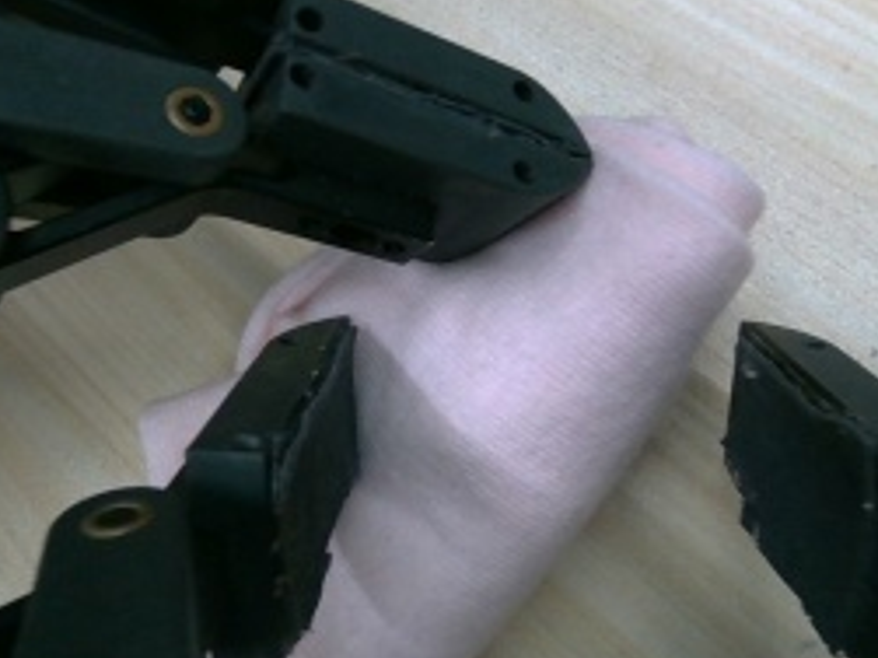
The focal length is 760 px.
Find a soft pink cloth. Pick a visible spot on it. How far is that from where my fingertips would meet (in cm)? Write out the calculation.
Where the fingertips would meet: pixel (538, 376), depth ~ 11.2 cm
Soft pink cloth: pixel (526, 344), depth ~ 8.5 cm
Forward = object depth - fingertip depth = 8.5 - 11.2 = -2.7 cm
Right of the fingertips ~ -0.3 cm
Down from the fingertips ~ -0.5 cm
Distance = sqrt(forward**2 + right**2 + down**2) = sqrt((-2.7)**2 + (-0.3)**2 + (-0.5)**2) = 2.8 cm
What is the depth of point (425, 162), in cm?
8.1
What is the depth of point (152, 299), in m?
0.135
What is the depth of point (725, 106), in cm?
12.5
